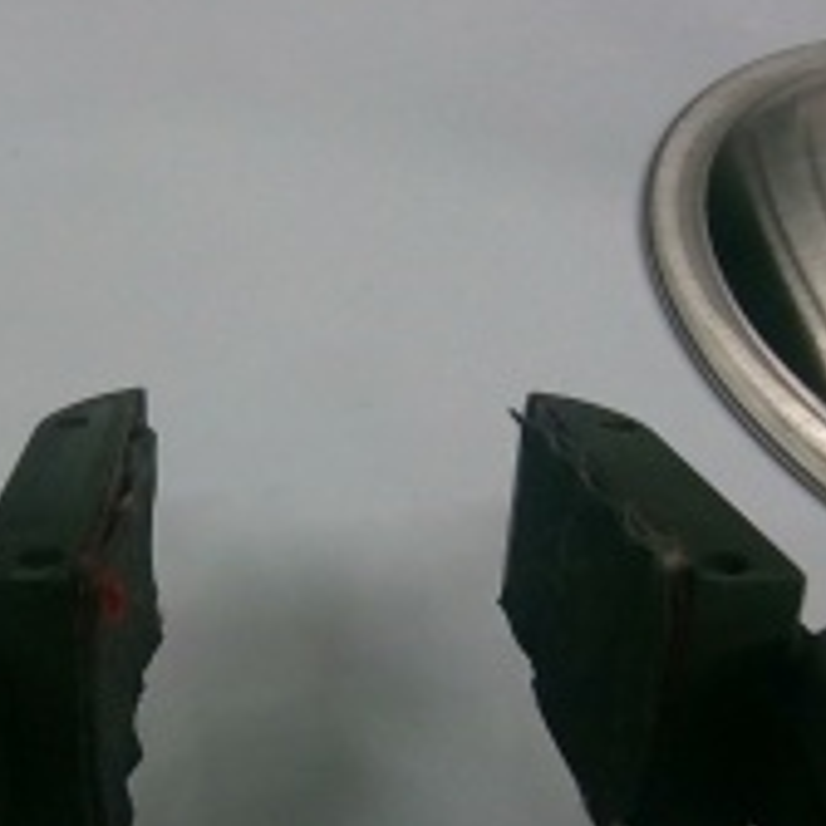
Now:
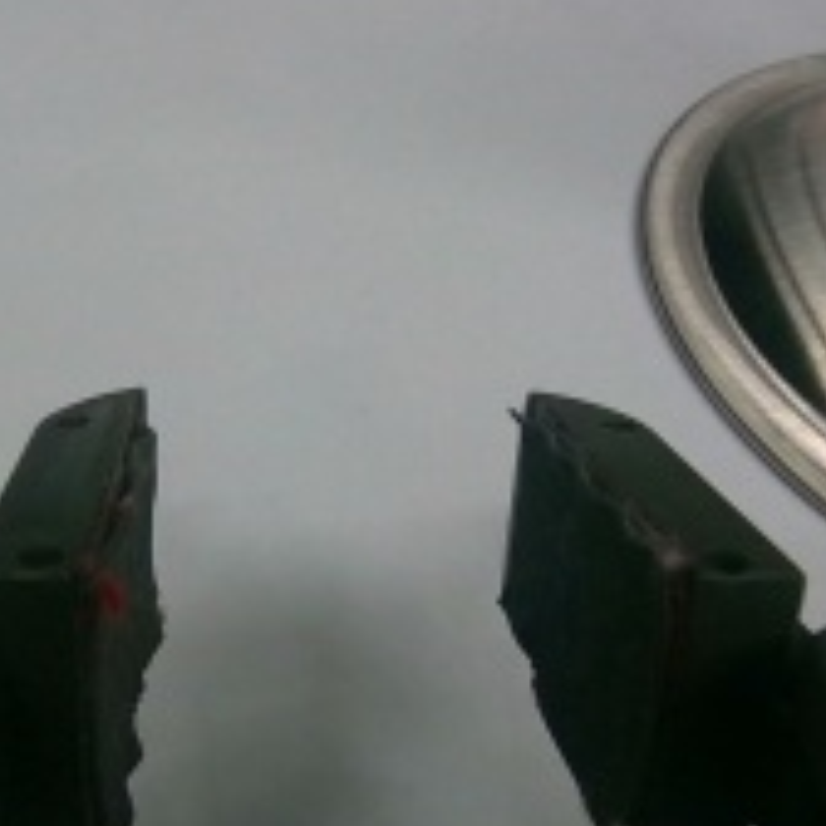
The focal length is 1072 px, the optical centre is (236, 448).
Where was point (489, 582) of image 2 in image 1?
[490, 581]
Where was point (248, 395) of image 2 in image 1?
[249, 390]
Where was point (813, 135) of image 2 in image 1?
[821, 123]
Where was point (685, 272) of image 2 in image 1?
[690, 263]
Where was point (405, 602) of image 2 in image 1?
[407, 598]
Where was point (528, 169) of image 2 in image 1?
[531, 160]
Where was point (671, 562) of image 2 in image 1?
on the gripper
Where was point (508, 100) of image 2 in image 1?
[511, 90]
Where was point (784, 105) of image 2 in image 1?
[792, 92]
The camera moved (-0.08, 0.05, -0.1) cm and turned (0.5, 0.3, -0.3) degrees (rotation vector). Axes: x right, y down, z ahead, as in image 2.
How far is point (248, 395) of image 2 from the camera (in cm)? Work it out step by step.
Same point in image 1: (249, 390)
Lens distortion: small
Corrected for the turn = (249, 390) rotated by (-0.5, -0.3, 0.3) degrees = (244, 399)
Parallax in x = 244 - 248 = -4 px, too small to triangulate
Depth by eye ≈ 15.7 cm
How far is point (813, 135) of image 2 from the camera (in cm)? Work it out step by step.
Same point in image 1: (821, 123)
Lens distortion: small
Corrected for the turn = (821, 123) rotated by (-0.5, -0.3, 0.3) degrees = (814, 137)
Parallax in y = 137 - 135 = 2 px, too small to triangulate
Depth by eye ≈ 19.3 cm
